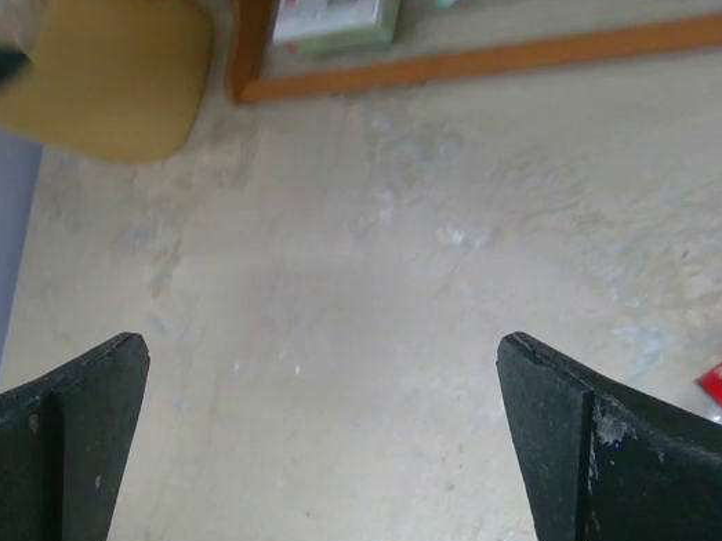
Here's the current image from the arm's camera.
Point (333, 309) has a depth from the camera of 53.2 centimeters.
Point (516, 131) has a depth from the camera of 48.2 centimeters.
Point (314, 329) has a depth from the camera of 53.6 centimeters.
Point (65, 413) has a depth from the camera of 10.0 centimeters.
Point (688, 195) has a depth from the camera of 41.4 centimeters.
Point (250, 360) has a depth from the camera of 56.4 centimeters.
